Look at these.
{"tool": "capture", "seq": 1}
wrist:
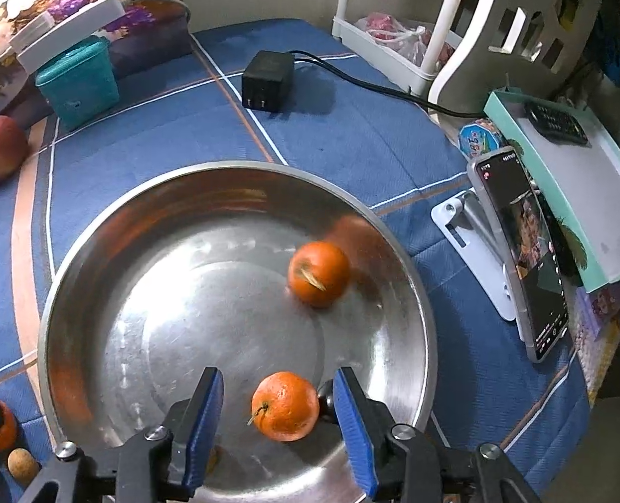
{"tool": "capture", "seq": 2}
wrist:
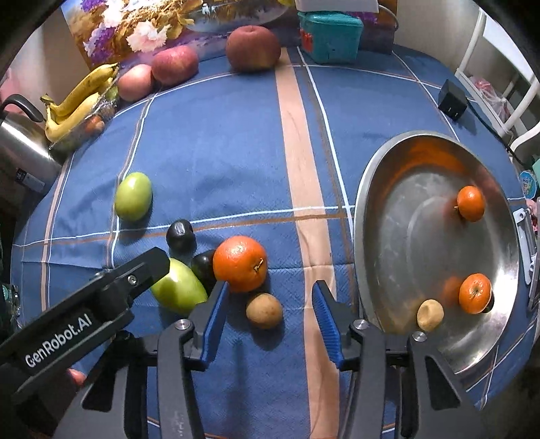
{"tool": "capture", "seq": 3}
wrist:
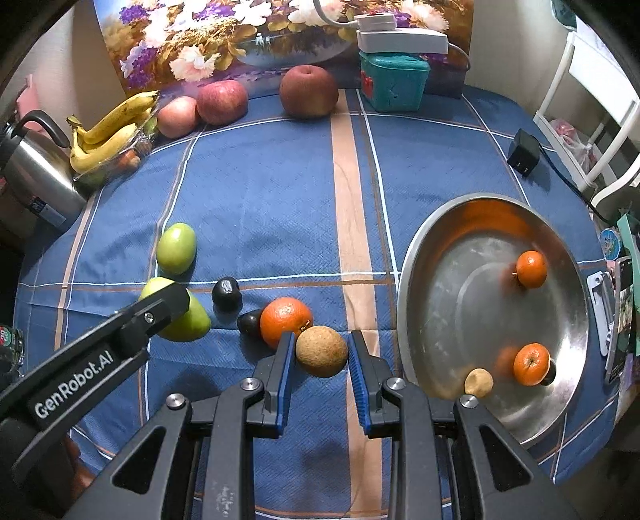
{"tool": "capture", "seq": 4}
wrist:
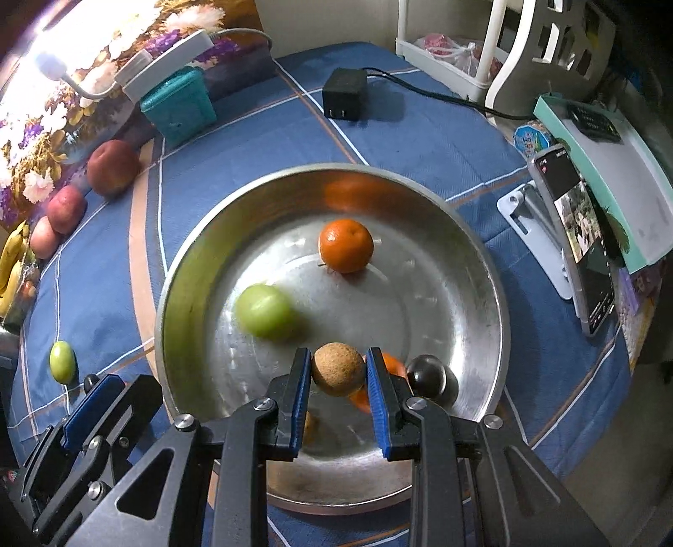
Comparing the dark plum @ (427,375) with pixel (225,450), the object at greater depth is the dark plum @ (427,375).
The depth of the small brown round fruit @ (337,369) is 0.112 m.
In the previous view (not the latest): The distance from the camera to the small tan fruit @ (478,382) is 0.146 m.
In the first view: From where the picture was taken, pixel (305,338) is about 0.181 m away.
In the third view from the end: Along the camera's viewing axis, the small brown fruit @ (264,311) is 0.132 m out.
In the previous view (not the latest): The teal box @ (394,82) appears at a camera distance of 0.228 m.
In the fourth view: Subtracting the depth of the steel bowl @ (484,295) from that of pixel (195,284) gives 0.024 m.
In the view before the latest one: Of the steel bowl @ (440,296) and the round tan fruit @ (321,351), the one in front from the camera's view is the round tan fruit.
